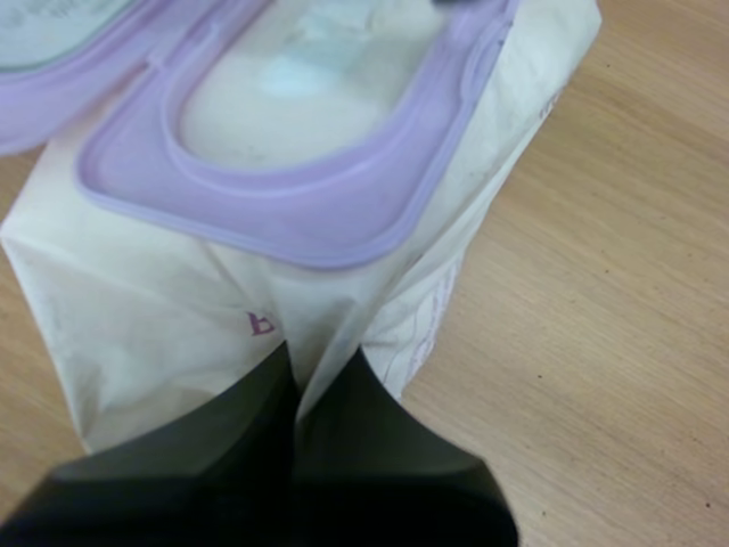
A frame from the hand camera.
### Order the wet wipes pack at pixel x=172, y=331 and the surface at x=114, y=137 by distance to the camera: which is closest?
The wet wipes pack at pixel x=172, y=331

